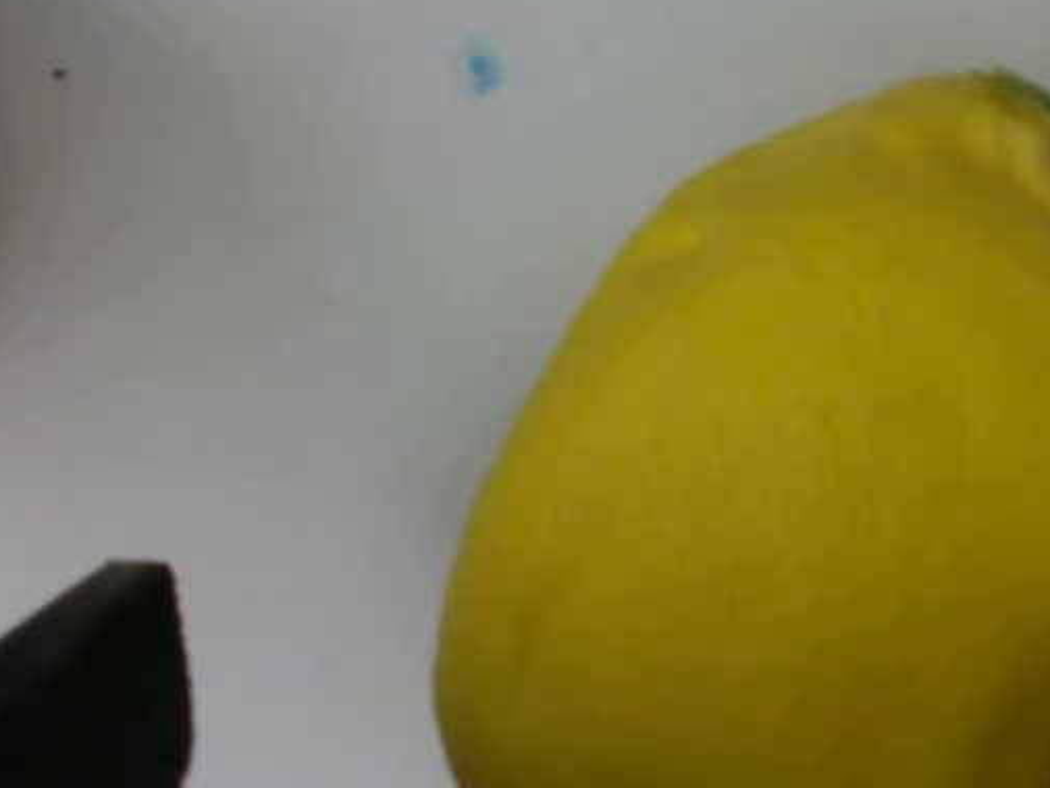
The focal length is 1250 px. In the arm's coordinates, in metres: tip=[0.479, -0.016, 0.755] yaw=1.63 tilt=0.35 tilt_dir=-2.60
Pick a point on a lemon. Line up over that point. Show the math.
Lemon: pixel (853, 487)
Spot straight below the gripper: (672, 620)
Gap right in the image: about 0.016 m
Gap up in the image: about 0.018 m
Image right, in the arm's axes = (cos(yaw), sin(yaw)) = (cos(1.63), sin(1.63)) = (-0.059, 0.998)
Image up, in the arm's axes = (-sin(yaw), cos(yaw)) = (-0.998, -0.059)
Move = gap right * image right + gap up * image up = 0.016 * (-0.059, 0.998) + 0.018 * (-0.998, -0.059) = (-0.019, 0.015) m
Goal = tip + move = (0.479, -0.016) + (-0.019, 0.015) = (0.460, -0.001) m
Length of the move = sqrt((-0.019)^2 + 0.015^2) = 0.024 m
Lined up to begin with (within 0.02 m)? 0.024 >= 0.02, so no
